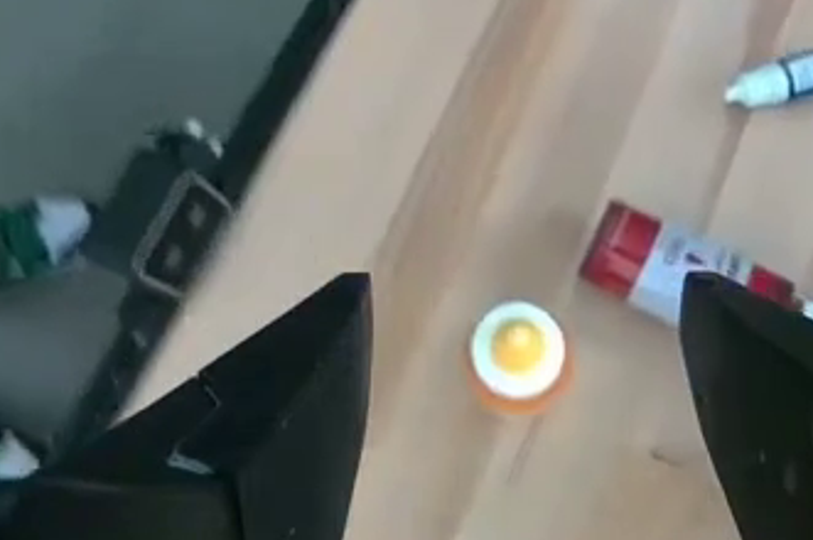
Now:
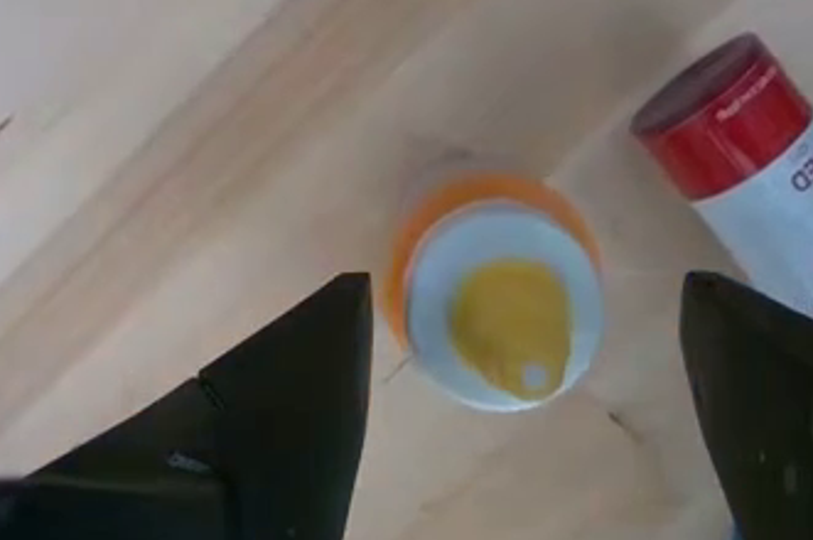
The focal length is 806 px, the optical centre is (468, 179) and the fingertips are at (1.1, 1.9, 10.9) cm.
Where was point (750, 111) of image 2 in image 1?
[625, 237]
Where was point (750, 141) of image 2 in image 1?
[633, 251]
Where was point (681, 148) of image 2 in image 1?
[602, 272]
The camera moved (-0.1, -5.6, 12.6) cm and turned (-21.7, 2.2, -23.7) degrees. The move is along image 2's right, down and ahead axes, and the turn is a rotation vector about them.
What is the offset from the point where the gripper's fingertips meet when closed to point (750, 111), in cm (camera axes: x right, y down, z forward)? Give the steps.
In image 1: (625, 237)
Lens distortion: small
Without the rotation = (625, 237) rotated by (21.7, -2.2, 23.7) degrees = (624, -12)
Shift in x = 624 - 750 = -126 px
Pixels from centre = 624 - 468 = 156 px
Depth = (focal length * move right - pixels from centre * move ahead) / shift = (806 * (-0.1) - 156 * 12.6) / (-126) = (-80.6 - 1965.6) / (-126) = -2046.2 / (-126) = 16.2 cm
Right of the camera = (x - centre x) * depth / focal length = (750 - 468) * 16.2 / 806 = 5.7 cm
Down from the camera = (y - centre y) * depth / focal length = (111 - 179) * 16.2 / 806 = -1.4 cm
Offset = (right, down, depth) - fingertips = (5.7, -1.4, 16.2) - (1.1, 1.9, 10.9) = (4.6, -3.3, 5.3) cm
Between the fingers? no
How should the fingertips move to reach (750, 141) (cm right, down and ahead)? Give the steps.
In image 1: (633, 251)
Lens distortion: small
Without the rotation = (633, 251) rotated by (21.7, -2.2, 23.7) degrees = (625, 5)
Shift in y = 5 - 141 = -136 px
Pixels from centre = 5 - 179 = -174 px
Depth = (focal length * move down - pixels from centre * move ahead) / shift = (806 * (-5.6) - (-174) * 12.6) / (-136) = (-4513.6 - (-2192.4)) / (-136) = -2321.2 / (-136) = 17.1 cm
Right of the camera = (x - centre x) * depth / focal length = (750 - 468) * 17.1 / 806 = 6.0 cm
Down from the camera = (y - centre y) * depth / focal length = (141 - 179) * 17.1 / 806 = -0.8 cm
Offset = (right, down, depth) - fingertips = (6.0, -0.8, 17.1) - (1.1, 1.9, 10.9) = (4.9, -2.7, 6.2) cm
Between the fingers? no
